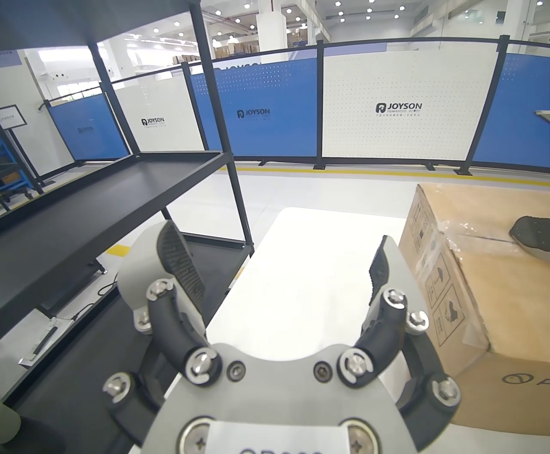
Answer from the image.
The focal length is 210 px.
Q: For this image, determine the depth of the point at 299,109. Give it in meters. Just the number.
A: 2.038
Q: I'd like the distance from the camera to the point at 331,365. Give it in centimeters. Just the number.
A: 5.7
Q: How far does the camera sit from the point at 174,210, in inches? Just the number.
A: 71.0
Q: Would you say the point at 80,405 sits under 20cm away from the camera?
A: no
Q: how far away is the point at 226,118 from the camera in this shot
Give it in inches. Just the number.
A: 88.8
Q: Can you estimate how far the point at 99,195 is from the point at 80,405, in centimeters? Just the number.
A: 45.3
